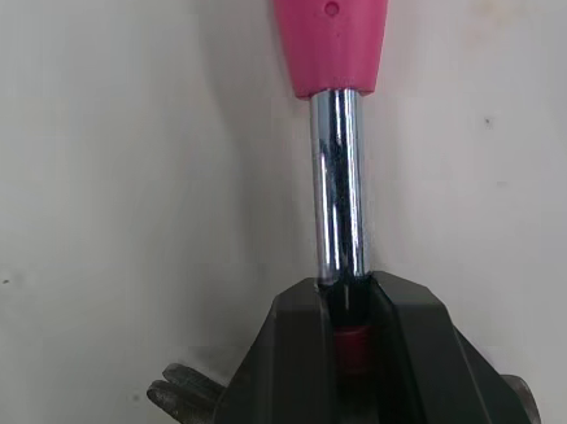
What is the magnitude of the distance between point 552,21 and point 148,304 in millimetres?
103

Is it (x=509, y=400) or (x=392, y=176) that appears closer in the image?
(x=509, y=400)

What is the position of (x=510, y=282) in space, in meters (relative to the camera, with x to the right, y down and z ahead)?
(0.048, 0.015, 0.105)

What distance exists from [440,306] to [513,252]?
0.04 metres

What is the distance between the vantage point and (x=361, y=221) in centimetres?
9.2

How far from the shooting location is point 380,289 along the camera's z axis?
0.09m

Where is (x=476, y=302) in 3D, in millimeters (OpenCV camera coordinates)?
(41, 19, 105)

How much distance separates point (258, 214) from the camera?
106 millimetres

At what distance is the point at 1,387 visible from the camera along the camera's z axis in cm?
10.8

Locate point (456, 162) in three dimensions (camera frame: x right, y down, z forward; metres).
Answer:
(0.036, -0.010, 0.106)

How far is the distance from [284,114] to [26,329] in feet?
0.23

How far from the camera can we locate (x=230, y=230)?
106 millimetres

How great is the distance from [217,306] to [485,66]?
0.07 m

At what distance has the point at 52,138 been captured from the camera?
0.11 m

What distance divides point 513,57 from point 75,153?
0.306 ft

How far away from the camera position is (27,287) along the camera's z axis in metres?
0.11

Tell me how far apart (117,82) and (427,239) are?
0.07 meters

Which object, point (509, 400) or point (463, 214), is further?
point (463, 214)

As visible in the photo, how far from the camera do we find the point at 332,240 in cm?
9.1

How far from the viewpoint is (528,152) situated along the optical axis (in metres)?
0.11
